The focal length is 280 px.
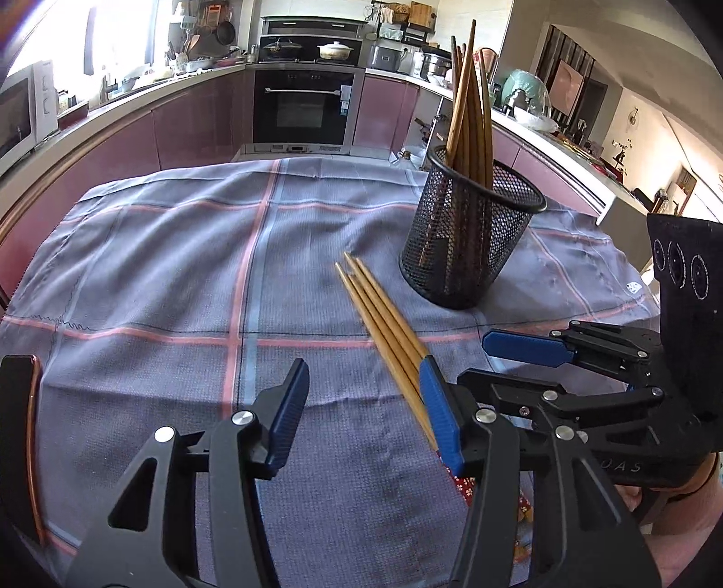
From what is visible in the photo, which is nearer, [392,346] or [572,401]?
[572,401]

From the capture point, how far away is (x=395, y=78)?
1.644 metres

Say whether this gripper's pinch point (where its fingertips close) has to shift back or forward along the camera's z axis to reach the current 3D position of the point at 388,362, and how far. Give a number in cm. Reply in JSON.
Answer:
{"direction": "forward", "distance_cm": 3.0}

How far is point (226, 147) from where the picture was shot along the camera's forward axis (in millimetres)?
1508

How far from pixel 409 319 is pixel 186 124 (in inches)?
48.94

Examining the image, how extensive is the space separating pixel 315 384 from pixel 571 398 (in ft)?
0.423

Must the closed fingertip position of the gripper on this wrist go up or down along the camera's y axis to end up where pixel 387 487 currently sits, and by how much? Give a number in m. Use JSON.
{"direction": "down", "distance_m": 0.062}

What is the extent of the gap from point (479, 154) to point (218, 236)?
0.219 metres

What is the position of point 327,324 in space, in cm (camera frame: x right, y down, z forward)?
(-2.3, 2.0, 17.4)

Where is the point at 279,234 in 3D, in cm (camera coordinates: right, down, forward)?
(-7.0, -4.8, 22.0)

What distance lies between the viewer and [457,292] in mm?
194

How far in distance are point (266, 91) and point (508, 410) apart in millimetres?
2287

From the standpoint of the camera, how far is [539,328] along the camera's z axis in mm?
204

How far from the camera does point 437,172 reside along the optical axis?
0.509 ft

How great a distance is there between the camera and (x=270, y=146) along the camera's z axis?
1956 millimetres

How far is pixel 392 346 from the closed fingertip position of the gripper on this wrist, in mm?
42

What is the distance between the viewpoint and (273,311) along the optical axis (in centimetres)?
17.1

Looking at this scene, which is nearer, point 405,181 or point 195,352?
point 195,352

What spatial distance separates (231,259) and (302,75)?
2.110 m

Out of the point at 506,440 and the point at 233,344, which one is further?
the point at 233,344

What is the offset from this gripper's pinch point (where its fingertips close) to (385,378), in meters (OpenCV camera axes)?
(0.013, 0.015, 0.025)

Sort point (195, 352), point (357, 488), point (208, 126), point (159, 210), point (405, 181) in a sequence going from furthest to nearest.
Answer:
1. point (208, 126)
2. point (405, 181)
3. point (159, 210)
4. point (195, 352)
5. point (357, 488)

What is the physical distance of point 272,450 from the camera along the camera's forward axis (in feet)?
0.216

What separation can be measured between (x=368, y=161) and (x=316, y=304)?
221.1 centimetres

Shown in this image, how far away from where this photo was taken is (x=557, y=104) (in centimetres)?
221.9

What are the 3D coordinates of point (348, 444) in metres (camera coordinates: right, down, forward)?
(-0.008, 0.077, 0.127)

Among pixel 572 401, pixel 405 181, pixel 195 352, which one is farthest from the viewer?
pixel 405 181
